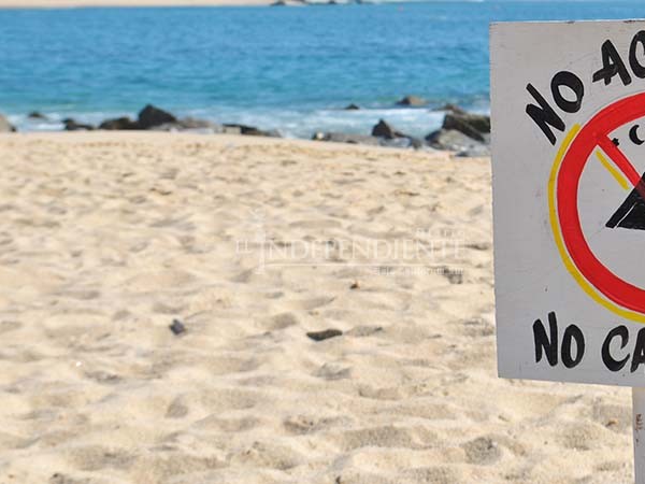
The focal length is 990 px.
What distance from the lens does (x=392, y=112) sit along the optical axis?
17.5 m

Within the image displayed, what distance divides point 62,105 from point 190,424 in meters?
18.2

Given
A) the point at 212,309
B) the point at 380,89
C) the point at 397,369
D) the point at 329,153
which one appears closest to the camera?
the point at 397,369

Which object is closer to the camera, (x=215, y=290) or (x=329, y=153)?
(x=215, y=290)

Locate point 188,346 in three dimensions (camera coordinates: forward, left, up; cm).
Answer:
(361, 48, -38)

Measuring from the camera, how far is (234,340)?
12.0 feet

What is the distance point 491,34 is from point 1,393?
228 centimetres

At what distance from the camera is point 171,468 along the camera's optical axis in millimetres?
2638

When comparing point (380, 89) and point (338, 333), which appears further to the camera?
point (380, 89)

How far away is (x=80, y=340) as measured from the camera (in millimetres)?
3733

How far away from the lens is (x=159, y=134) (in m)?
11.9

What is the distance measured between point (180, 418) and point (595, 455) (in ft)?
3.95

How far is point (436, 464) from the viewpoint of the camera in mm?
2582

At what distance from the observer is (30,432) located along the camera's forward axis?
2918mm

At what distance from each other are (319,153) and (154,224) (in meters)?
3.80

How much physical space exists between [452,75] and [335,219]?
2088 cm

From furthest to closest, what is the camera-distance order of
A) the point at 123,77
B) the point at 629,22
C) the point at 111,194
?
1. the point at 123,77
2. the point at 111,194
3. the point at 629,22

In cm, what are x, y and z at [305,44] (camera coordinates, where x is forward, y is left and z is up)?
(4129, 69, 818)

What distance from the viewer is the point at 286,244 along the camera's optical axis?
16.2 feet

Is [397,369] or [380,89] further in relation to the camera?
[380,89]

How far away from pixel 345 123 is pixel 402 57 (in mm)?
17637

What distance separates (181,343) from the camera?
12.0ft

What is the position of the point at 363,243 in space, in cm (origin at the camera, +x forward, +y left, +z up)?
(495, -21, -1)
